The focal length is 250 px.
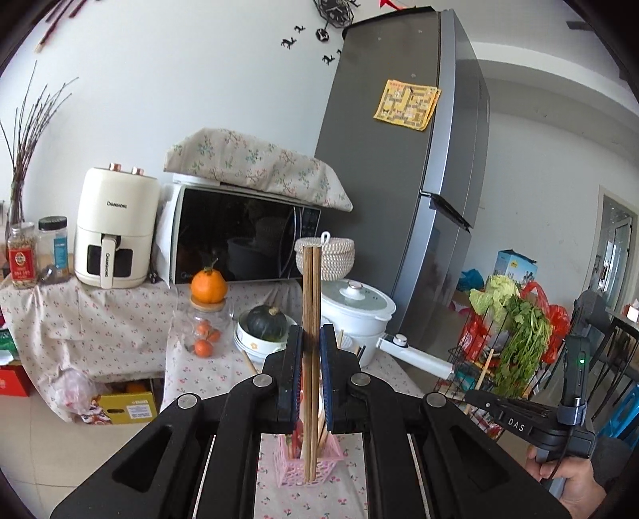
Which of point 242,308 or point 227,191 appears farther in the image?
point 242,308

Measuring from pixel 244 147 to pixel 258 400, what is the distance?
0.594 meters

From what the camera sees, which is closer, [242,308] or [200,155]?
[200,155]

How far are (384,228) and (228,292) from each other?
22.28 inches

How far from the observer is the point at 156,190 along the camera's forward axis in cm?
51.8

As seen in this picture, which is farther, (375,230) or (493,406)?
(375,230)

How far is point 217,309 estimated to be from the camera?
0.508m

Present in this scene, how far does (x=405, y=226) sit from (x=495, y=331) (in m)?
0.449

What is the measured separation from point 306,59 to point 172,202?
942 mm

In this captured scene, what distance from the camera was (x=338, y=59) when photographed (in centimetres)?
93.9

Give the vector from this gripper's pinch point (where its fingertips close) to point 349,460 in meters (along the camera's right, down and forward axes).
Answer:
(0.065, 0.299, 0.198)

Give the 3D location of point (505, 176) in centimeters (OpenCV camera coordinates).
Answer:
(237.2, -114.4, 216.1)

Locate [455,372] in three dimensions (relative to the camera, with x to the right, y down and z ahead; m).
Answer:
(0.433, 0.310, 0.601)

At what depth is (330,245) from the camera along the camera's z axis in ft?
2.069

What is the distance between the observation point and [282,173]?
633mm

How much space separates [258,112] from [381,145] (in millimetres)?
510

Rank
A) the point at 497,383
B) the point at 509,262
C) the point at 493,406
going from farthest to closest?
the point at 509,262 > the point at 497,383 > the point at 493,406

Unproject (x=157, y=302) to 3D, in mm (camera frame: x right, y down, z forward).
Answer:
(-415, 88, 562)

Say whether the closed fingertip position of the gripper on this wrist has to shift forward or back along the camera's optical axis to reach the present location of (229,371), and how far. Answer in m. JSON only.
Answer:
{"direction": "forward", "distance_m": 0.357}

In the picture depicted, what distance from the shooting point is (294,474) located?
24.5cm

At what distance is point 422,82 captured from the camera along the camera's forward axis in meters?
0.656

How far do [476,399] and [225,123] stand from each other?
3.424ft

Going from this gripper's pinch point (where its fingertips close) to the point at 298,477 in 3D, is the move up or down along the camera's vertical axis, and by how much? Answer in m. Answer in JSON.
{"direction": "down", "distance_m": 0.254}

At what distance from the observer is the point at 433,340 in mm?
1516

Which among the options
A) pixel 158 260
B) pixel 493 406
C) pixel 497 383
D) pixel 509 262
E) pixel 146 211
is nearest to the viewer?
pixel 493 406

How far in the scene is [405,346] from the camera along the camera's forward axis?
56.2cm

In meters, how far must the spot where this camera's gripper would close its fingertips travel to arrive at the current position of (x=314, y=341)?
0.012
